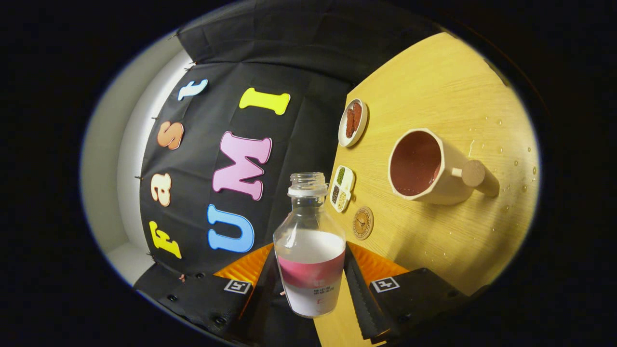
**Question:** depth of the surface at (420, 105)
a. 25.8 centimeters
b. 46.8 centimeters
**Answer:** a. 25.8 centimeters

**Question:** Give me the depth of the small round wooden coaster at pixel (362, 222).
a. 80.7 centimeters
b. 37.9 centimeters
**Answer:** b. 37.9 centimeters

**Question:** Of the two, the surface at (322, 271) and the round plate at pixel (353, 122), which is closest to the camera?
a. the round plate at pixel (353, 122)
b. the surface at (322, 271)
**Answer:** b. the surface at (322, 271)

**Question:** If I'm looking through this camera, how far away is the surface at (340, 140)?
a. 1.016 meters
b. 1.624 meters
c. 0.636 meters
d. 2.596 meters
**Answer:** c. 0.636 meters

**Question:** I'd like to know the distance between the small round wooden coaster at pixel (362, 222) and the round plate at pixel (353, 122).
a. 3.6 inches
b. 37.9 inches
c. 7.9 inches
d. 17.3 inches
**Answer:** d. 17.3 inches

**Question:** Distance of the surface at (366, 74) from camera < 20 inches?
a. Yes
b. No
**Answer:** b. No

